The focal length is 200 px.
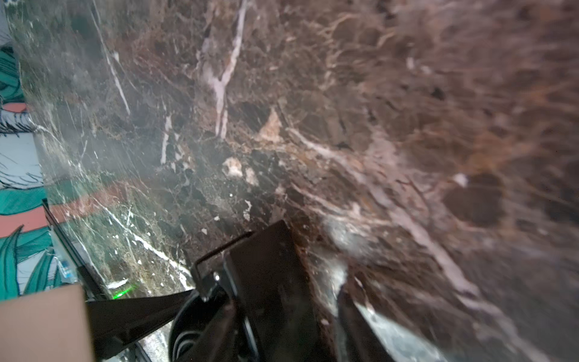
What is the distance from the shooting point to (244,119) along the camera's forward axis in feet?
0.372

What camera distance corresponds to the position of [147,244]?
0.218 m

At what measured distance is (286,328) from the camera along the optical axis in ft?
0.320

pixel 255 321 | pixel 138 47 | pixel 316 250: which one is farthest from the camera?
pixel 138 47

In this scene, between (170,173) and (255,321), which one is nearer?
(255,321)

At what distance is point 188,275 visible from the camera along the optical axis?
0.608 feet

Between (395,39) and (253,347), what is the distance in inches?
4.85

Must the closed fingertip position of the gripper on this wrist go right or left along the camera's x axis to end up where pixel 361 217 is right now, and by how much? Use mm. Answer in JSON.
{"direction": "right", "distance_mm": 33}

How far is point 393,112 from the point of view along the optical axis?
7.6cm

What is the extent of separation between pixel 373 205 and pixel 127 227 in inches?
10.74

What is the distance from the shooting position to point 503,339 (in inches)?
2.88

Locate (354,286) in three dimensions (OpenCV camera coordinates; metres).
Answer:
(0.034, 0.046, 0.100)

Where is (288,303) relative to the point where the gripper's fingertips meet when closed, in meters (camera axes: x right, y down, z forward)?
(0.000, 0.004, 0.006)

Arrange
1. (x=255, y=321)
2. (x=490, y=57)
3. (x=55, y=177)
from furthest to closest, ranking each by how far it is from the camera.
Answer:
(x=55, y=177), (x=255, y=321), (x=490, y=57)

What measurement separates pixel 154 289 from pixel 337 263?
235mm

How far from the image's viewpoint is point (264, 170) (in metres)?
0.113

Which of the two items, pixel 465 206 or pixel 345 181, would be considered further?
pixel 345 181

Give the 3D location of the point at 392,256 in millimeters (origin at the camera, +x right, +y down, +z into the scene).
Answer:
(46, 29, 87)

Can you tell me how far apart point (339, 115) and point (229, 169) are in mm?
74

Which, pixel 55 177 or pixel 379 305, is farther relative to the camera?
pixel 55 177

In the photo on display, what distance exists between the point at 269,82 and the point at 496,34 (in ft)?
0.265

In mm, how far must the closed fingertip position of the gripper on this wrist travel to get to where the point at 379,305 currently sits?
43

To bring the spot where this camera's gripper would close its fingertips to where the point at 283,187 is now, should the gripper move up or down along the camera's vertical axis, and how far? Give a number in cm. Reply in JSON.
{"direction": "up", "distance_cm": 4.9}

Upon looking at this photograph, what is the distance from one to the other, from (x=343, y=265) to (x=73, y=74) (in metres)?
0.329

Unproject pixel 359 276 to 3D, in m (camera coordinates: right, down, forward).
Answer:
(0.035, 0.041, 0.097)

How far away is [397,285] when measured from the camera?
89 millimetres

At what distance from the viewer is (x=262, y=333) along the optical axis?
0.086 m
